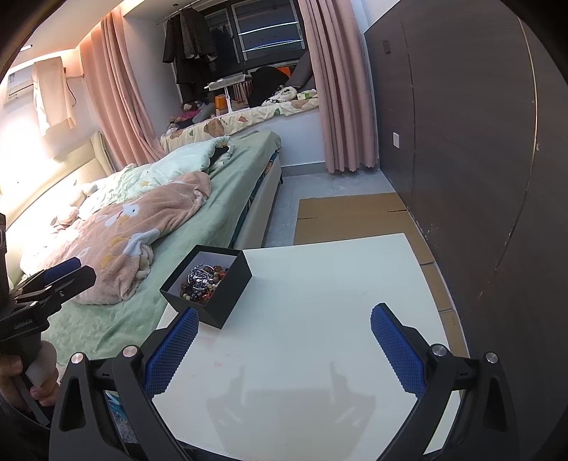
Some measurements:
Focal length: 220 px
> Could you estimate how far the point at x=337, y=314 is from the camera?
About 287 millimetres.
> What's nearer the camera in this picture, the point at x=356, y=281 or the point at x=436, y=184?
The point at x=356, y=281 is nearer.
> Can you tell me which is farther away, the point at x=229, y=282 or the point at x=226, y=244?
The point at x=226, y=244 is deeper.
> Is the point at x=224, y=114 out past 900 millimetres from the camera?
yes
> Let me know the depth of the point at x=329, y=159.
I'd estimate 1591 millimetres.
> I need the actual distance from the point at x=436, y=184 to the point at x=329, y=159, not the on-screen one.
Approximately 974 millimetres.
